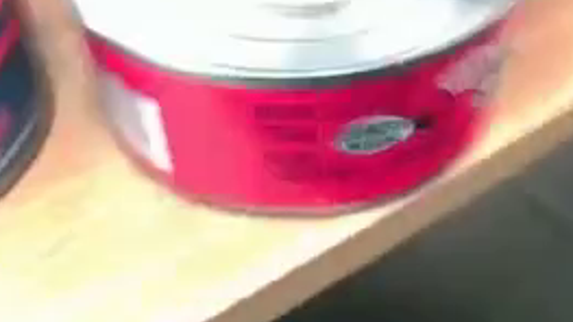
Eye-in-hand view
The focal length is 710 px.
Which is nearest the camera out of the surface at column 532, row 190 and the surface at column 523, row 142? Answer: the surface at column 523, row 142
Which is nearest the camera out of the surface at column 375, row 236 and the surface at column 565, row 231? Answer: the surface at column 375, row 236
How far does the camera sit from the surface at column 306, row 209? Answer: approximately 4.9 inches
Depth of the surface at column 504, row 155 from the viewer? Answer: approximately 5.3 inches
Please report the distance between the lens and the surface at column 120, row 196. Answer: approximately 5.2 inches
